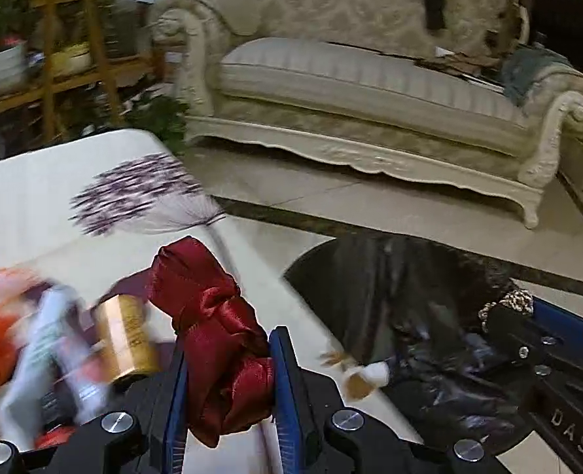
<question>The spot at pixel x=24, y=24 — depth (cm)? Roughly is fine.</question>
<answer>It's 95 centimetres away.</answer>
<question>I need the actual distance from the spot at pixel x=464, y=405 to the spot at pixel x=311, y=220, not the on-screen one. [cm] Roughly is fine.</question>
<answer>About 113 centimetres apart.</answer>
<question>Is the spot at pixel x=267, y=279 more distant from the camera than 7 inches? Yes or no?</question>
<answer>yes</answer>
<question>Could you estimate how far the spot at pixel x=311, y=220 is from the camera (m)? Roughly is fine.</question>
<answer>Approximately 1.41 metres.</answer>
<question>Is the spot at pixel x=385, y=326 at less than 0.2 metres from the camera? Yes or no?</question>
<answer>no</answer>
